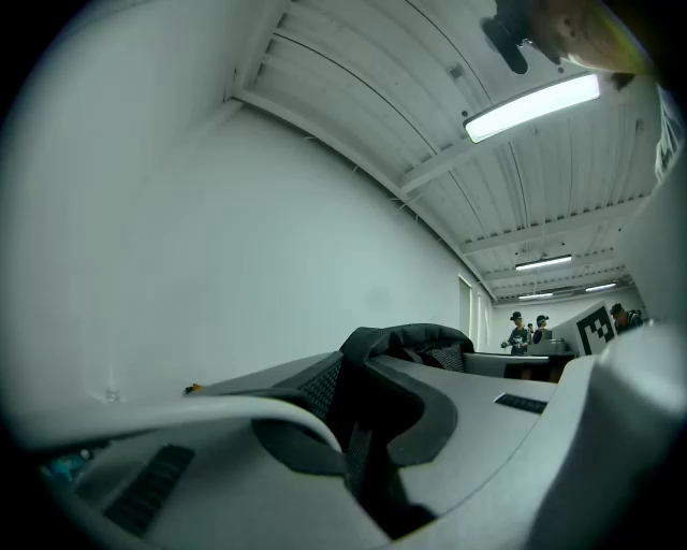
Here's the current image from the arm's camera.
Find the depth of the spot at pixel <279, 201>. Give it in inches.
Around 40.7 in.
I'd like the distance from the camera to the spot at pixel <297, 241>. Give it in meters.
Around 1.080 m.
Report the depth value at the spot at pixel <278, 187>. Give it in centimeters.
Around 103.8 cm.
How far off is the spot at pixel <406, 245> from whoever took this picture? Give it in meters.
Around 1.805 m.
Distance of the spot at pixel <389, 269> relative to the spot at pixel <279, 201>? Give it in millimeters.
Around 1140 mm.
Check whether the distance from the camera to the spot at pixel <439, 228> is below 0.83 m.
No.
